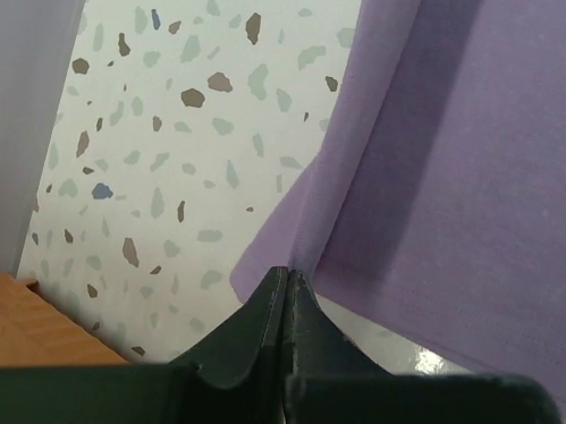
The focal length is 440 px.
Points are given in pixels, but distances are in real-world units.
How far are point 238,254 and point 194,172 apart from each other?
63mm

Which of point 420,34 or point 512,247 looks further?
point 420,34

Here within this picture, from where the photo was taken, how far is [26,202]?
0.383 m

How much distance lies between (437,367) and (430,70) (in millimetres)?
149

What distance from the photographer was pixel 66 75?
0.362 metres

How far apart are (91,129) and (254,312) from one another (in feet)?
0.951

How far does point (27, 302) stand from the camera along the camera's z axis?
0.316 metres

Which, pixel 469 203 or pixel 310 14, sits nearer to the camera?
pixel 469 203

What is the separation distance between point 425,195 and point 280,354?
159 mm

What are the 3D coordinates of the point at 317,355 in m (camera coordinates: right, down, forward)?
(0.006, 0.025, 0.078)

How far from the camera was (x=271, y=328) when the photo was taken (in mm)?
94

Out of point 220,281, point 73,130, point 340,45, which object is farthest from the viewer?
point 73,130

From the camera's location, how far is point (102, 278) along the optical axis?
1.089ft

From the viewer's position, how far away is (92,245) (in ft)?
1.111

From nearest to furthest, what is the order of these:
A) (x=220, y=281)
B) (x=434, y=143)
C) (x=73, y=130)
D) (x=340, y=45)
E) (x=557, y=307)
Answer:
(x=557, y=307) < (x=434, y=143) < (x=340, y=45) < (x=220, y=281) < (x=73, y=130)

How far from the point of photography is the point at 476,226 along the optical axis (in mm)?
206

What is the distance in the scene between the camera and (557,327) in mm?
188

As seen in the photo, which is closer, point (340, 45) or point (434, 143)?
point (434, 143)

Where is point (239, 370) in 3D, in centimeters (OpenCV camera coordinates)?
(-0.7, 2.5, 7.1)

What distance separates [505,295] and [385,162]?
0.087 m

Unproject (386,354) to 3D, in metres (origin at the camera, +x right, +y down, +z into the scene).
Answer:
(0.054, 0.074, 0.227)

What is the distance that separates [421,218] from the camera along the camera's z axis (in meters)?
0.220

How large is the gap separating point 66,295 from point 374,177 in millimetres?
260
